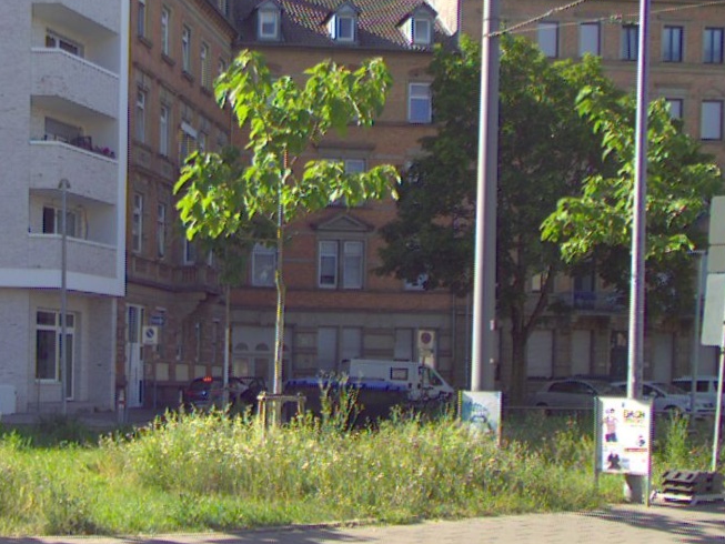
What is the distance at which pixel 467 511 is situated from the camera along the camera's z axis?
1171 centimetres

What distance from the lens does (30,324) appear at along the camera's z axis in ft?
109

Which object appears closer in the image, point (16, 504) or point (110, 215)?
point (16, 504)

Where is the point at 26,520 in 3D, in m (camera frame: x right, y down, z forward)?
(-2.74, 1.97, 8.71)

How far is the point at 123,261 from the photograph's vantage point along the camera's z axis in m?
36.4

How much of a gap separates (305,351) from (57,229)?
17.4 metres

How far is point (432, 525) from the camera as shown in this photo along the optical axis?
10461mm

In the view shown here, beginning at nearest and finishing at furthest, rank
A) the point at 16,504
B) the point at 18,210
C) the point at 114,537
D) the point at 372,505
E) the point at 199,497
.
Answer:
the point at 114,537, the point at 16,504, the point at 199,497, the point at 372,505, the point at 18,210

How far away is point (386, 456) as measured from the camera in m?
12.4

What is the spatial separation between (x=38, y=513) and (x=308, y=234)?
42.2 m

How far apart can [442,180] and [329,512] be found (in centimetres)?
2749

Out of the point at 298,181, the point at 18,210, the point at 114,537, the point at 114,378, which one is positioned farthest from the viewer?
the point at 114,378

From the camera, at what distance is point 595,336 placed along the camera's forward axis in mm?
54617

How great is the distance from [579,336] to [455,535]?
45216 millimetres

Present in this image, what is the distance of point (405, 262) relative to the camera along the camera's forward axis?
34497 mm

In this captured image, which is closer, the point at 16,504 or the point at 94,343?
the point at 16,504

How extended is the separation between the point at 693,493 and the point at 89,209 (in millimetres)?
26119

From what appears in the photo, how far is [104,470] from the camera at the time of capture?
13.6 metres

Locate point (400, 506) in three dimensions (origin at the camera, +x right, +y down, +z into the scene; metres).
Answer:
(0.36, 2.24, 11.21)

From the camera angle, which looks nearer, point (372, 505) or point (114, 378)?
point (372, 505)

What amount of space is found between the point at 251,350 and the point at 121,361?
13.6 meters

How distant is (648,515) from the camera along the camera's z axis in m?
12.6

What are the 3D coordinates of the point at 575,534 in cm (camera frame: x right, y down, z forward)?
(190, 234, 1076)
